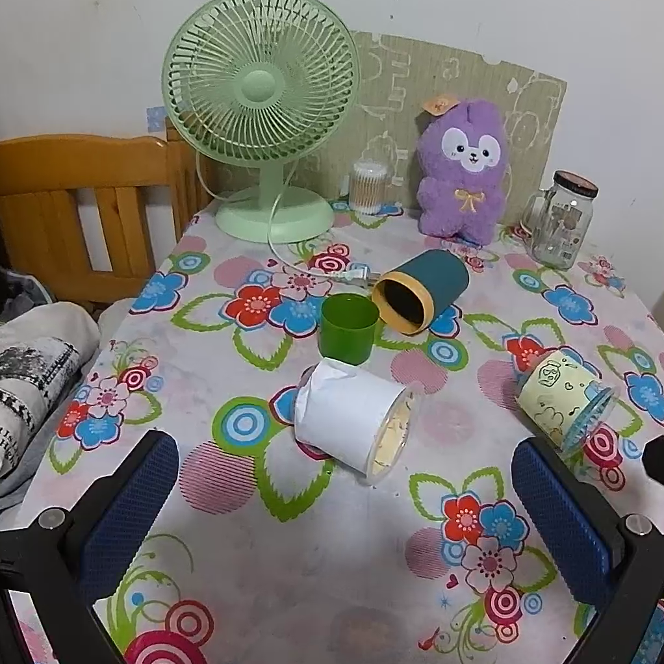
From where the picture was taken, the green fan is about 38.0 cm away.
From the yellow cartoon cup at pixel (x=564, y=399) to the green fan at pixel (x=262, y=113) it is 39.8 cm.
Of the two, the flowered tablecloth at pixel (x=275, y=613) and the purple plush, the farther is the purple plush.
Checking the yellow cartoon cup at pixel (x=564, y=399) against the cotton swab box, the farther from the camera turns out to be the cotton swab box.
In this image, the depth of the white cup at pixel (x=350, y=418) is roughly 24.5 cm.
Side to side, the width of the white cup at pixel (x=350, y=418) is about 6.3 cm.
